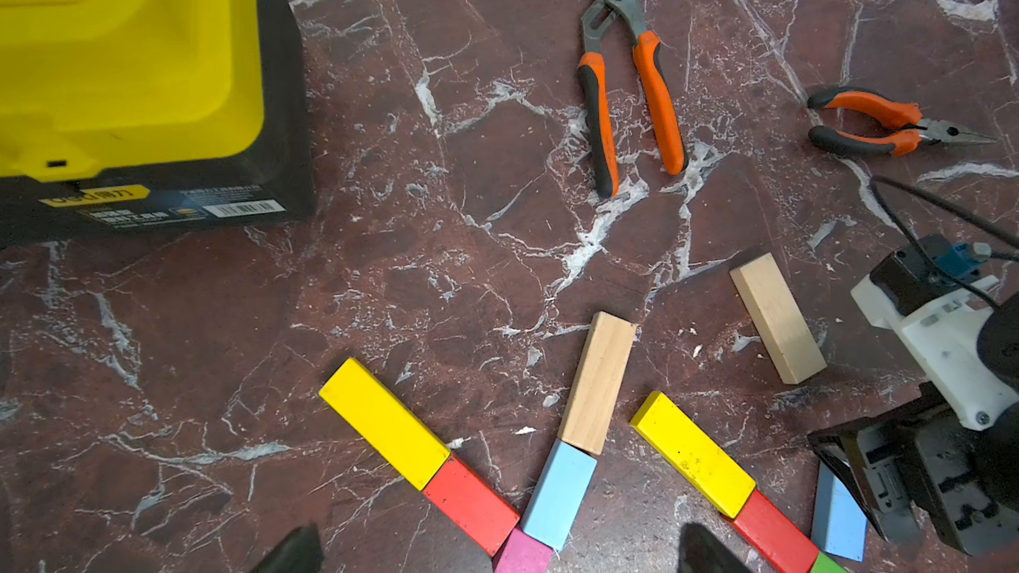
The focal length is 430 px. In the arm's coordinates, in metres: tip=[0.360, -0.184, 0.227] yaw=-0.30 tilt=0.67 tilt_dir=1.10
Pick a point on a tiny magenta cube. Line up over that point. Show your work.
Tiny magenta cube: pixel (522, 561)
Spot straight below the gripper: (457, 436)
Offset right in the image ~ 0.043 m
Offset up in the image ~ -0.074 m
Image right, in the arm's axes = (cos(yaw), sin(yaw)) = (cos(-0.30), sin(-0.30)) = (0.955, -0.296)
Image up, in the arm's axes = (-sin(yaw), cos(yaw)) = (0.296, 0.955)
Move = offset right * image right + offset up * image up = 0.043 * (0.955, -0.296) + (-0.074) * (0.296, 0.955) = (0.019, -0.083) m
Goal = tip + move = (0.360, -0.184) + (0.019, -0.083) = (0.379, -0.267) m
Length of the move = sqrt(0.019**2 + (-0.083)**2) = 0.085 m
Lined up before the move (within 0.02 m)? 0.085 >= 0.02, so no
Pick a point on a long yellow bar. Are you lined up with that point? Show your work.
Long yellow bar: pixel (382, 423)
Spot straight below the gripper: (457, 436)
Offset right in the image ~ -0.050 m
Offset up in the image ~ 0.010 m
Image right, in the arm's axes = (cos(yaw), sin(yaw)) = (cos(-0.30), sin(-0.30)) = (0.955, -0.296)
Image up, in the arm's axes = (-sin(yaw), cos(yaw)) = (0.296, 0.955)
Move = offset right * image right + offset up * image up = -0.050 * (0.955, -0.296) + 0.010 * (0.296, 0.955) = (-0.045, 0.024) m
Goal = tip + move = (0.360, -0.184) + (-0.045, 0.024) = (0.315, -0.160) m
Length of the move = sqrt((-0.045)**2 + 0.024**2) = 0.051 m
Lined up (within 0.02 m)? 0.051 >= 0.02, so no
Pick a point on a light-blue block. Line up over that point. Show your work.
Light-blue block: pixel (560, 496)
Spot straight below the gripper: (457, 436)
Offset right in the image ~ 0.069 m
Offset up in the image ~ -0.036 m
Image right, in the arm's axes = (cos(yaw), sin(yaw)) = (cos(-0.30), sin(-0.30)) = (0.955, -0.296)
Image up, in the arm's axes = (-sin(yaw), cos(yaw)) = (0.296, 0.955)
Move = offset right * image right + offset up * image up = 0.069 * (0.955, -0.296) + (-0.036) * (0.296, 0.955) = (0.055, -0.055) m
Goal = tip + move = (0.360, -0.184) + (0.055, -0.055) = (0.415, -0.239) m
Length of the move = sqrt(0.055**2 + (-0.055)**2) = 0.078 m
Lined up before the move (within 0.02 m)? 0.078 >= 0.02, so no
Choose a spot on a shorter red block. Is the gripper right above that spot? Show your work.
Shorter red block: pixel (473, 506)
Spot straight below the gripper: (457, 436)
Offset right in the image ~ 0.011 m
Offset up in the image ~ -0.041 m
Image right, in the arm's axes = (cos(yaw), sin(yaw)) = (cos(-0.30), sin(-0.30)) = (0.955, -0.296)
Image up, in the arm's axes = (-sin(yaw), cos(yaw)) = (0.296, 0.955)
Move = offset right * image right + offset up * image up = 0.011 * (0.955, -0.296) + (-0.041) * (0.296, 0.955) = (-0.002, -0.042) m
Goal = tip + move = (0.360, -0.184) + (-0.002, -0.042) = (0.358, -0.226) m
Length of the move = sqrt((-0.002)**2 + (-0.042)**2) = 0.042 m
Lined up (within 0.02 m)? 0.042 >= 0.02, so no
